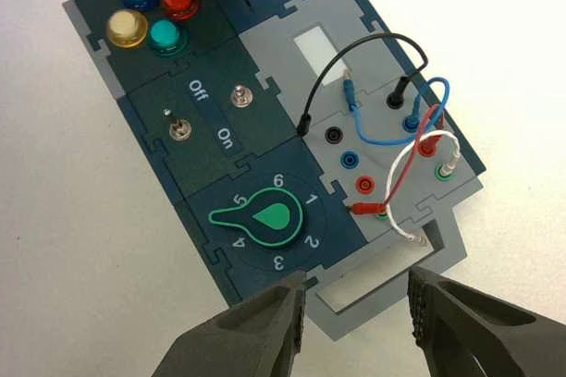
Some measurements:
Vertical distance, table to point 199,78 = 8.8 centimetres.
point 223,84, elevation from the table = 8.8 centimetres.
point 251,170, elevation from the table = 8.7 centimetres.
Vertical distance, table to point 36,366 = 0.0 centimetres.
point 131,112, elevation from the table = 8.7 centimetres.
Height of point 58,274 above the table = 0.0 centimetres.
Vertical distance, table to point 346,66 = 8.7 centimetres.
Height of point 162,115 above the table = 8.8 centimetres.
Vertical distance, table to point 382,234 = 8.7 centimetres.
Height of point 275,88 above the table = 8.8 centimetres.
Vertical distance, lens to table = 37.6 centimetres.
